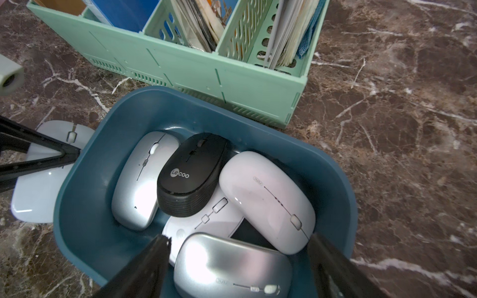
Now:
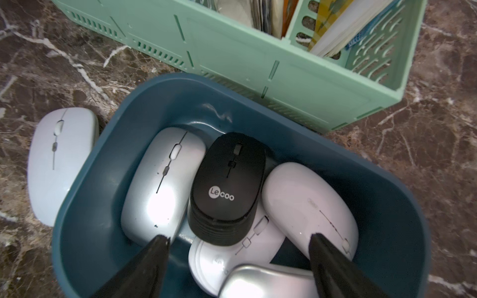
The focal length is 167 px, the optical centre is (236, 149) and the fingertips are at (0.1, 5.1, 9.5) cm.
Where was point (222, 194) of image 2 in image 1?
[180, 174]
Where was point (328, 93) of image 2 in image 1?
[261, 89]
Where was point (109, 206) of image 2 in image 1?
[102, 194]
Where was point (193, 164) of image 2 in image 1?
[167, 157]
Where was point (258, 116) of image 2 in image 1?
[219, 116]
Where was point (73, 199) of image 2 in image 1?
[68, 183]
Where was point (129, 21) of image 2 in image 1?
[124, 58]
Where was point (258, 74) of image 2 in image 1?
[211, 82]
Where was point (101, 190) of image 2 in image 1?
[95, 179]
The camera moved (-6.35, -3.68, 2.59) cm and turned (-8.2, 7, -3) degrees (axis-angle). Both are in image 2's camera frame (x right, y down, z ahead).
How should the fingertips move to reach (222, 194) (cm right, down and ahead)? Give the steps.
In image 1: (180, 174)
Lens distortion: small
With the camera's turn undone = (180, 174) rotated by (8.2, -7, 3) degrees = (156, 147)
Shift in x = 156 - 222 = -66 px
Pixels from centre = 156 - 236 = -80 px
Depth = (focal length * move right - pixels from centre * move ahead) / shift = (167 * (-6.35) - (-80) * 2.59) / (-66) = (-1060.45 - (-207.2)) / (-66) = -853.25 / (-66) = 12.9 cm
Right of the camera: about -1.1 cm
Down from the camera: about 3.3 cm
Offset = (right, down, depth) - fingertips = (-1.1, 3.3, 12.9) - (0.1, 5.1, 9.5) = (-1.2, -1.8, 3.4) cm
Between the fingers? no
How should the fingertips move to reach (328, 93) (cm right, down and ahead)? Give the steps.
In image 1: (261, 89)
Lens distortion: small
With the camera's turn undone = (261, 89) rotated by (8.2, -7, 3) degrees = (245, 62)
Shift in x = 245 - 328 = -83 px
Pixels from centre = 245 - 236 = 9 px
Depth = (focal length * move right - pixels from centre * move ahead) / shift = (167 * (-6.35) - 9 * 2.59) / (-83) = (-1060.45 - 23.31) / (-83) = -1083.76 / (-83) = 13.1 cm
Right of the camera: about 7.3 cm
Down from the camera: about -4.0 cm
Offset = (right, down, depth) - fingertips = (7.3, -4.0, 13.1) - (0.1, 5.1, 9.5) = (7.2, -9.1, 3.6) cm
Between the fingers? no
